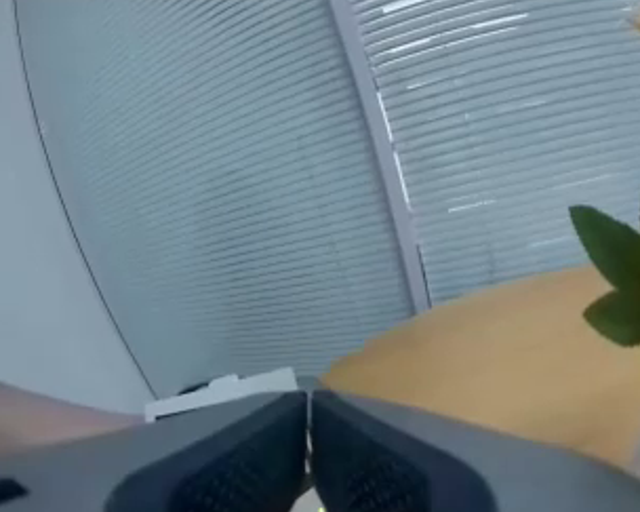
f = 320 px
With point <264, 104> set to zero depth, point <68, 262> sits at 33.8 cm.
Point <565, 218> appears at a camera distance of 57.5 cm.
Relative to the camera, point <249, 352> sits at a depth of 94.3 cm.
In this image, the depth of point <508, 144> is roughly 55.7 cm.
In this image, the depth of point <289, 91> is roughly 62.8 cm.
